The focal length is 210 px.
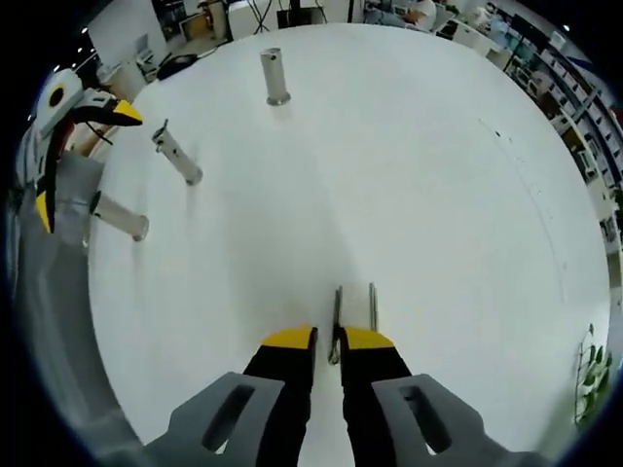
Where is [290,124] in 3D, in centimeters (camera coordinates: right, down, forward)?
(-3.0, -10.9, 17.4)

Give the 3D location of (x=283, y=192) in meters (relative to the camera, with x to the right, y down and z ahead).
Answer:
(-0.029, -0.034, 0.151)

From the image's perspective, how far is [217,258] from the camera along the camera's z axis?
13.6 centimetres

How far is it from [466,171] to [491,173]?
43 mm

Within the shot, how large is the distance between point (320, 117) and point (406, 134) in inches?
3.37

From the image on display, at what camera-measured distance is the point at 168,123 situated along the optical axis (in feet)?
0.62

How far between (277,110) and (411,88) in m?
0.18

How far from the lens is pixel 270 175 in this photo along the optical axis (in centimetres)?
15.6

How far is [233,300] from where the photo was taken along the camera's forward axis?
12.7cm

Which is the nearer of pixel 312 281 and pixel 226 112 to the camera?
pixel 312 281

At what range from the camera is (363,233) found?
0.14 meters

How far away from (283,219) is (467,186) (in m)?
0.17

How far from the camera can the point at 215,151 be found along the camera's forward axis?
0.17 meters

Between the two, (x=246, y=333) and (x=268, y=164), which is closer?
(x=246, y=333)

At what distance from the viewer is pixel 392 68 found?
0.22 metres

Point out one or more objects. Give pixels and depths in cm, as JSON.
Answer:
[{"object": "loose cotter pin", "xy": [338, 313], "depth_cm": 12.5}]

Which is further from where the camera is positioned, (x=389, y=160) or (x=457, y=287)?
(x=389, y=160)

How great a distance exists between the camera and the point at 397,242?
13.9cm
